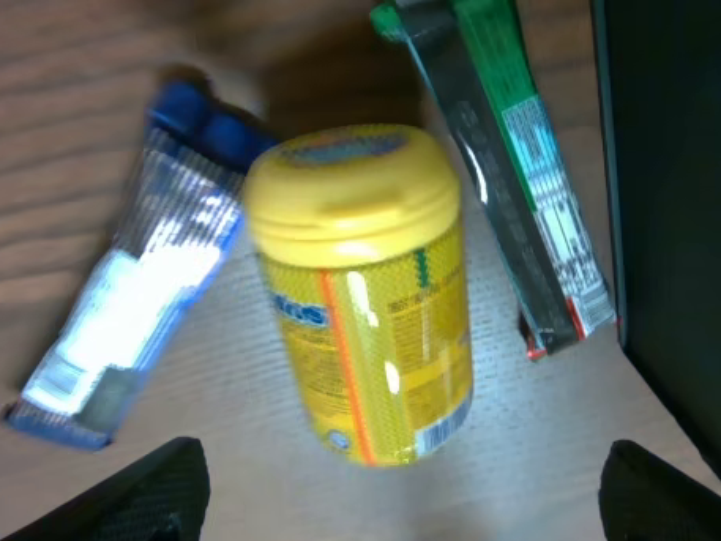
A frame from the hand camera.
Input: Quick one: is the blue packet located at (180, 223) leftward of the tool tip?
Output: yes
Input: My camera shows the blue packet; should I move up or down in this frame to point straight at it?
Output: I'd say up.
Input: how far is the yellow can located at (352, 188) off the gripper centerline, left or right, in mm?
Output: About 10 mm left, I think.
Input: Up-down offset from the TCP line to the yellow can, per the wrist camera, in mm?
Output: Moving 41 mm up aligns it.
